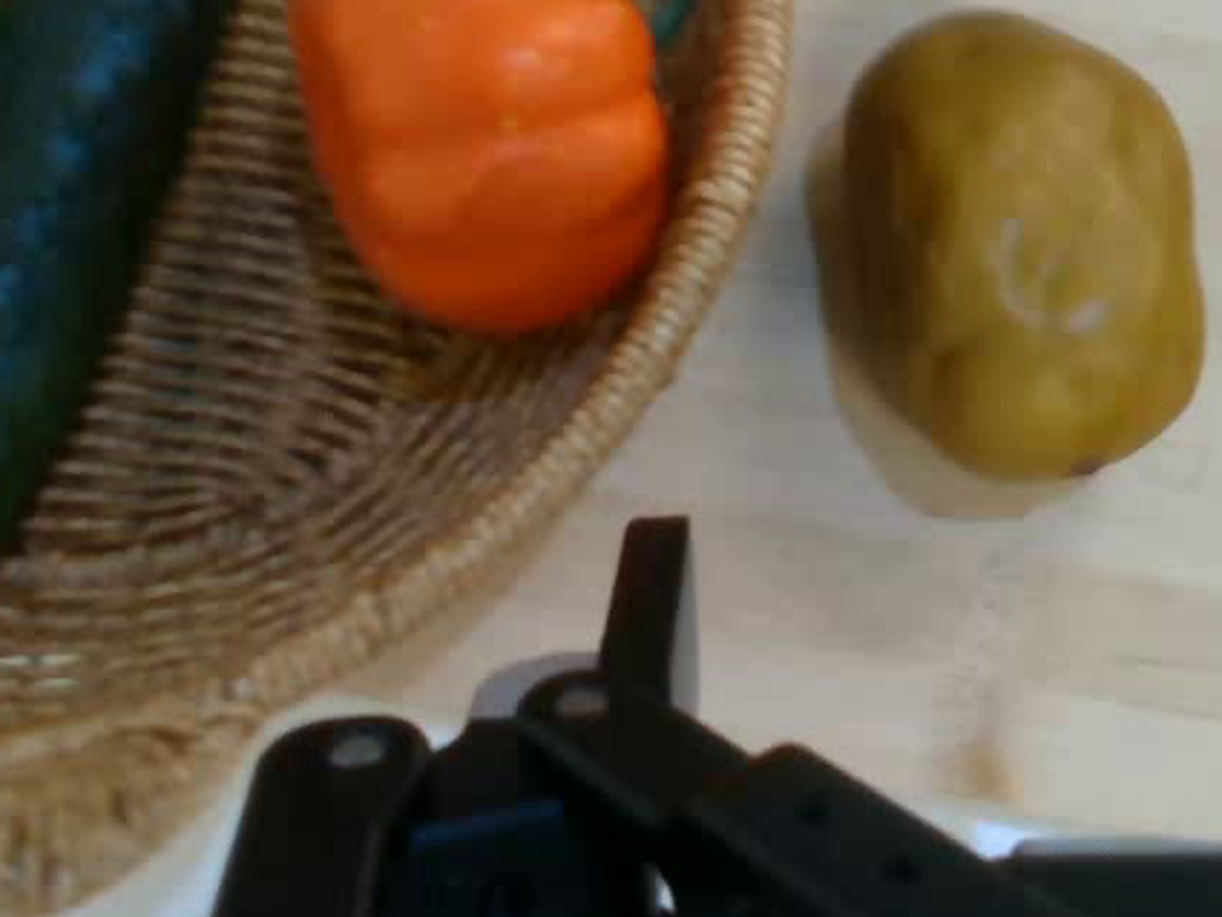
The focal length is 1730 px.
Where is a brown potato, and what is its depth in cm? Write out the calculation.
Pixel: (1016, 245)
Edges: (1012, 15), (1012, 481)
Size in the image = 481 - 15 = 466 px
Physical size ~ 8.9 cm
Distance = focal length * physical size / size in the image = 1730 * 8.9 / 466 = 33.0 cm
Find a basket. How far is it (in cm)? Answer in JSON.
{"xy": [691, 196], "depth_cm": 28.3}
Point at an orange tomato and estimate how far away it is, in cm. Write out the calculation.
Pixel: (478, 90)
Edges: (308, 125), (653, 62)
Size in the image = sqrt((653 - 308)**2 + (125 - 62)**2) = 351 px
Physical size ~ 6.1 cm
Distance = focal length * physical size / size in the image = 1730 * 6.1 / 351 = 30.1 cm
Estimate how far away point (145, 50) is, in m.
0.315
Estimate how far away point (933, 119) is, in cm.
32.1
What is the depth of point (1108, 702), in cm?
33.7
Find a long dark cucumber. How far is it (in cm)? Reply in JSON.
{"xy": [56, 119], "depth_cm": 30.5}
